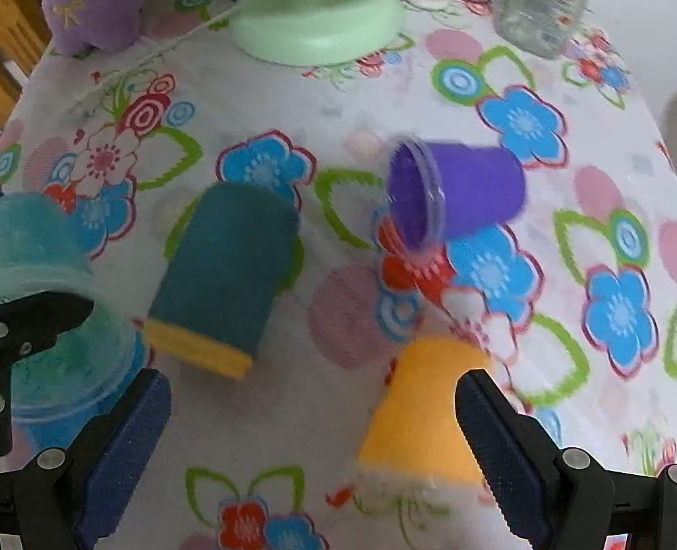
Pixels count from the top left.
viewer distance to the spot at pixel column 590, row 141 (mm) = 298
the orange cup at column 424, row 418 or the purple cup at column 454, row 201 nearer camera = orange cup
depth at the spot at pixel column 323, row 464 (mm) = 225
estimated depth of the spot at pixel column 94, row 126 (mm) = 313
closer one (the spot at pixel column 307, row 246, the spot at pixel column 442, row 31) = spot at pixel column 307, row 246
